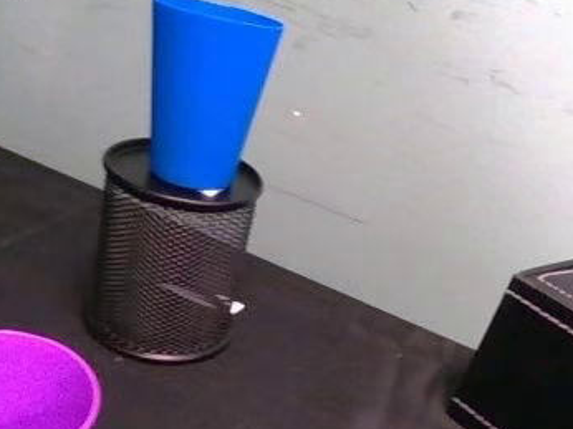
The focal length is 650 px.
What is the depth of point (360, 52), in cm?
66.9
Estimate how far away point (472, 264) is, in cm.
70.3
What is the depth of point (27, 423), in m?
0.234
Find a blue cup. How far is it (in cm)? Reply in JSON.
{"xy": [214, 48], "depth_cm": 28.8}
